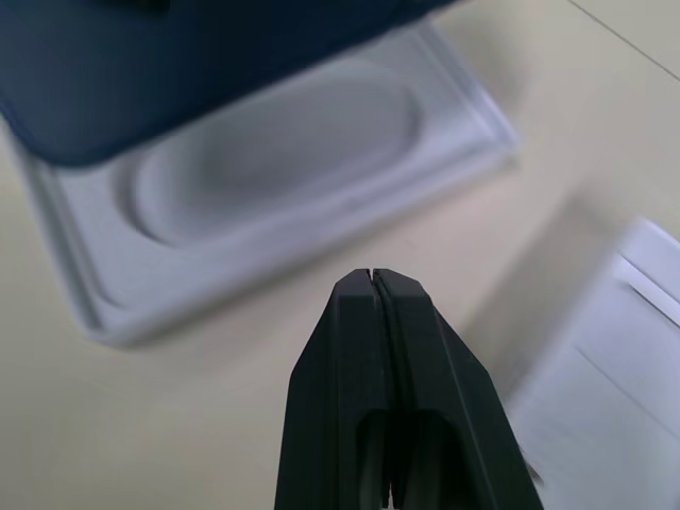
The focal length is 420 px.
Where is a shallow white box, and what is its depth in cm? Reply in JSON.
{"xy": [162, 231], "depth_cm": 16.4}
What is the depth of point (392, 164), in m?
0.186
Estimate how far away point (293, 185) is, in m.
0.177
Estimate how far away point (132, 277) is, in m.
0.157
